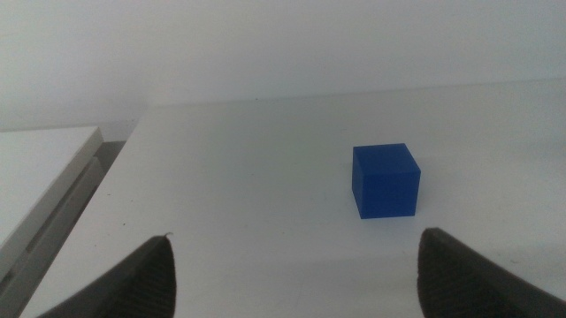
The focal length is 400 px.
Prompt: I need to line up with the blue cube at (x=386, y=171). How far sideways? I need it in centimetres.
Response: 8.6 right

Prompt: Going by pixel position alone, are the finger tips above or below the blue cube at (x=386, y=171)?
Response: below

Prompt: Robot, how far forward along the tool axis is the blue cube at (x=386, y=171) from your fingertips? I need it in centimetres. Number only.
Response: 22.2

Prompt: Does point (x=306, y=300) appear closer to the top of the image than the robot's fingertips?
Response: no

